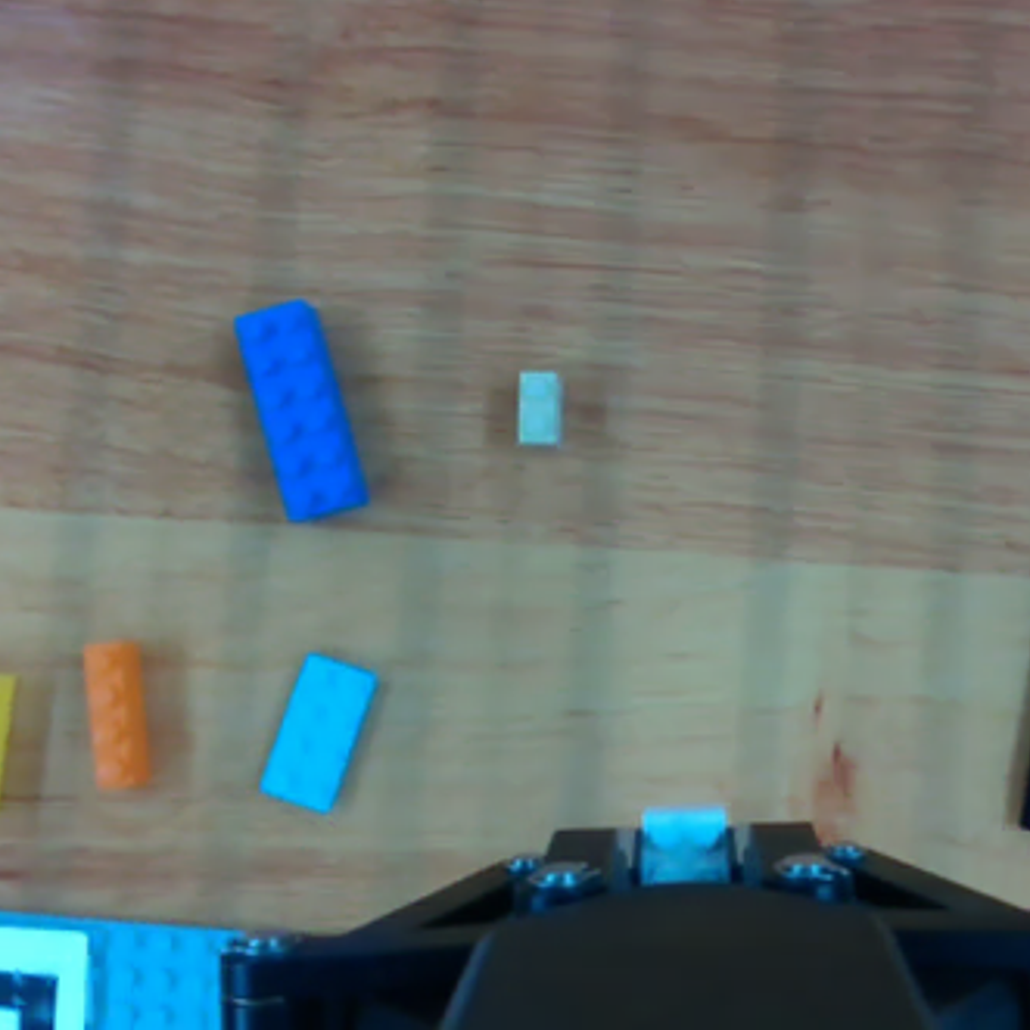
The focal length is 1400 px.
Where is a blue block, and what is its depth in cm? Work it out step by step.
Location: (284, 346)
Edges: (274, 309), (331, 516)
Span in pixels = sqrt((331 - 274)**2 + (516 - 309)**2) = 215 px
Physical span ~ 4.8 cm
Distance from the camera = focal length * physical span / span in pixels = 1400 * 4.8 / 215 = 31.3 cm
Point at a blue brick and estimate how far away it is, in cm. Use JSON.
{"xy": [154, 963], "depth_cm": 31.7}
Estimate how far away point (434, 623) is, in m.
0.32
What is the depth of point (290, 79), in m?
0.33
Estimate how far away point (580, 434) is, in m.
0.32
